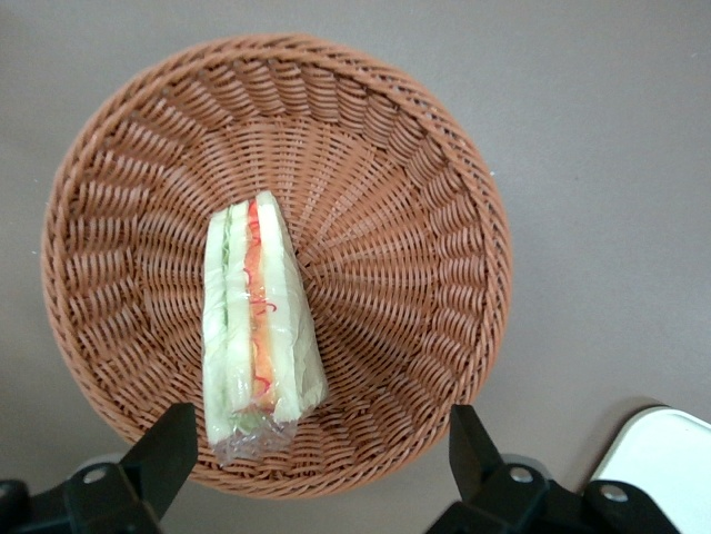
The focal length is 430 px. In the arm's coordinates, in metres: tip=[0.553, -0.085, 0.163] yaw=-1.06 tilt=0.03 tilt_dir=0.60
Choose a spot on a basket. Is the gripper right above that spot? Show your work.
Basket: pixel (422, 221)
Spot straight below the gripper: (341, 317)
Error right in the image ≈ 0.059 m
Error up in the image ≈ 0.068 m
Image right, in the arm's axes = (cos(yaw), sin(yaw)) = (cos(-1.06), sin(-1.06)) = (0.489, -0.872)
Image up, in the arm's axes = (-sin(yaw), cos(yaw)) = (0.872, 0.489)
Move = error right × image right + error up × image up = 0.059 × (0.489, -0.872) + 0.068 × (0.872, 0.489) = (0.088, -0.018) m
Target = tip + move = (0.553, -0.085) + (0.088, -0.018) = (0.641, -0.103) m
Length of the move = √(0.088² + (-0.018)²) = 0.090 m
Lined up (within 0.02 m)? 0.090 ≥ 0.02, so no
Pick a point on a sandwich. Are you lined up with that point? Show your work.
Sandwich: pixel (257, 323)
Spot straight below the gripper: (341, 317)
Error right in the image ≈ -0.042 m
Error up in the image ≈ 0.018 m
Image right, in the arm's axes = (cos(yaw), sin(yaw)) = (cos(-1.06), sin(-1.06)) = (0.489, -0.872)
Image up, in the arm's axes = (-sin(yaw), cos(yaw)) = (0.872, 0.489)
Move = error right × image right + error up × image up = -0.042 × (0.489, -0.872) + 0.018 × (0.872, 0.489) = (-0.005, 0.045) m
Target = tip + move = (0.553, -0.085) + (-0.005, 0.045) = (0.548, -0.040) m
Length of the move = √((-0.005)² + 0.045²) = 0.045 m
Lined up (within 0.02 m)? 0.045 ≥ 0.02, so no
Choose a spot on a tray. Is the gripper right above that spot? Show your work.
Tray: pixel (667, 456)
Spot straight below the gripper: (341, 317)
Error right in the image ≈ 0.258 m
Error up in the image ≈ -0.121 m
Image right, in the arm's axes = (cos(yaw), sin(yaw)) = (cos(-1.06), sin(-1.06)) = (0.489, -0.872)
Image up, in the arm's axes = (-sin(yaw), cos(yaw)) = (0.872, 0.489)
Move = error right × image right + error up × image up = 0.258 × (0.489, -0.872) + (-0.121) × (0.872, 0.489) = (0.021, -0.284) m
Target = tip + move = (0.553, -0.085) + (0.021, -0.284) = (0.574, -0.369) m
Length of the move = √(0.021² + (-0.284)²) = 0.285 m
Lined up (within 0.02 m)? 0.285 ≥ 0.02, so no
